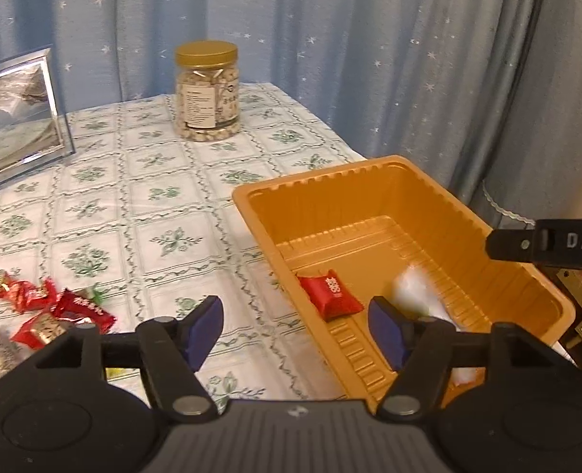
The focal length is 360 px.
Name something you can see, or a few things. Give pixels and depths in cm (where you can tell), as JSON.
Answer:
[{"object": "gold lid", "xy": [207, 54], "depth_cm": 44.3}, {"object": "orange plastic tray", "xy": [259, 205]}, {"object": "red snack packet", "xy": [331, 296], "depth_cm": 28.8}, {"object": "blurred white-and-green packet", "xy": [415, 292]}]

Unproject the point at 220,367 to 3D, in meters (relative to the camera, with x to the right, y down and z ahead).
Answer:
(-0.055, 0.103, 0.263)

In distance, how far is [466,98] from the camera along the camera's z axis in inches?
41.78

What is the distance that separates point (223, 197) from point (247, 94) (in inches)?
13.67

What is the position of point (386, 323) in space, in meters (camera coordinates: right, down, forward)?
(0.032, 0.029, 0.114)

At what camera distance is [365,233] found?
0.39m

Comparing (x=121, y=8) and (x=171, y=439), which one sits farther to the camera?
(x=121, y=8)

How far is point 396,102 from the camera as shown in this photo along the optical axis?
1.06 metres

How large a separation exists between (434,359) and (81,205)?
1.411 ft

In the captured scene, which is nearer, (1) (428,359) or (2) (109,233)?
(1) (428,359)

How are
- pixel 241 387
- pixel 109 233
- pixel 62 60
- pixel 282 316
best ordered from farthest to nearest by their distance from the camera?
pixel 62 60
pixel 109 233
pixel 282 316
pixel 241 387

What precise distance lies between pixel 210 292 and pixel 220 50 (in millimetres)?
348

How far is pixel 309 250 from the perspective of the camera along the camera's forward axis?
36.8 cm

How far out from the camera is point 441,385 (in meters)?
0.07

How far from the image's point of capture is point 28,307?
0.26m

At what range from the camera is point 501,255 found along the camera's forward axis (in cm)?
18.8

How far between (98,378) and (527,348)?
0.345ft

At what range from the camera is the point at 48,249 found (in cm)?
32.7
